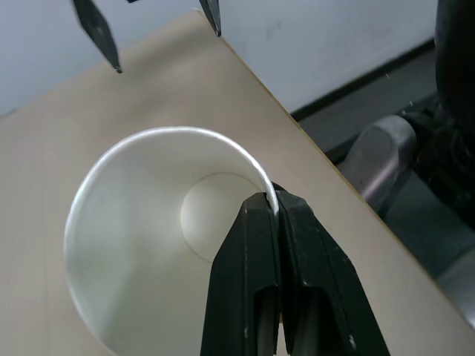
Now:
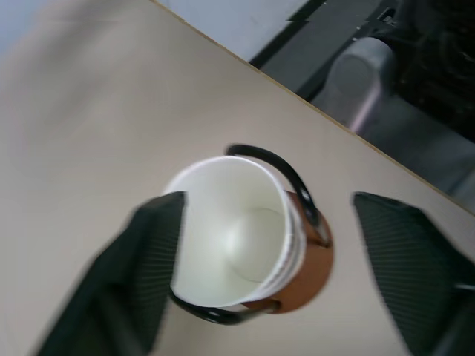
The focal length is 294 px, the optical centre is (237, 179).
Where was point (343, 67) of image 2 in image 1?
[370, 136]
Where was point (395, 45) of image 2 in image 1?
[418, 129]
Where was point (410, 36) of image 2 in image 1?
[431, 125]
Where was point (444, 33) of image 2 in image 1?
[456, 130]
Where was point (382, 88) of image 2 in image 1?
[399, 162]
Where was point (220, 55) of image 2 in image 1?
[269, 102]
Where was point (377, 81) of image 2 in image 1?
[396, 155]
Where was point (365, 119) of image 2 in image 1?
[380, 184]
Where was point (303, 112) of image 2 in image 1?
[323, 163]
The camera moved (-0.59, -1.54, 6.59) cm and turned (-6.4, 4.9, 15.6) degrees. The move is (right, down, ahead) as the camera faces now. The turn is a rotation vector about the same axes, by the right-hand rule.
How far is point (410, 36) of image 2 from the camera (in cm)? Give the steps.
In image 1: (431, 125)
Lens distortion: small
Corrected for the turn = (431, 125) rotated by (6.4, -4.9, -15.6) degrees = (378, 47)
Shift in x = 378 − 410 = -32 px
Pixels from centre = 378 − 237 = 141 px
Depth = (focal length × move right − pixels from centre × move ahead) ÷ shift = (294 × (-0.59) − 141 × 6.59) ÷ (-32) = (-173.46 − 929.19) ÷ (-32) = -1102.65 ÷ (-32) = 34.5 cm
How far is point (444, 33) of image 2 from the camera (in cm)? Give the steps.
In image 1: (456, 130)
Lens distortion: small
Corrected for the turn = (456, 130) rotated by (6.4, -4.9, -15.6) degrees = (402, 46)
Shift in x = 402 − 444 = -42 px
Pixels from centre = 402 − 237 = 165 px
Depth = (focal length × move right − pixels from centre × move ahead) ÷ shift = (294 × (-0.59) − 165 × 6.59) ÷ (-42) = (-173.46 − 1087.35) ÷ (-42) = -1260.81 ÷ (-42) = 30.0 cm
